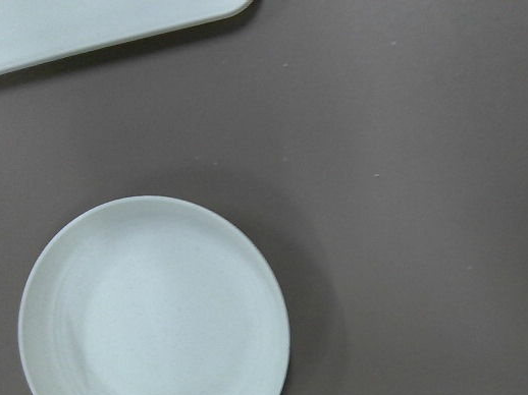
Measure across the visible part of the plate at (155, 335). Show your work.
Real span ~ 20.4 cm
Edge pixels: (17, 337), (289, 337)
Span in the image = 289 - 17 = 272 px
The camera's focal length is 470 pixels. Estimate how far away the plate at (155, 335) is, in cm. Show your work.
Distance from the camera = focal length * real span / span in the image = 470 * 20.4 / 272 = 35.2 cm
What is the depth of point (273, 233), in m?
0.347
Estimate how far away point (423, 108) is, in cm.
33.3
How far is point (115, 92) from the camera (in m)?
0.355
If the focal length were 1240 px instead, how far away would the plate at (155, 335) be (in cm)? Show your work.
Distance from the camera = focal length * real span / span in the image = 1240 * 20.4 / 272 = 93.0 cm
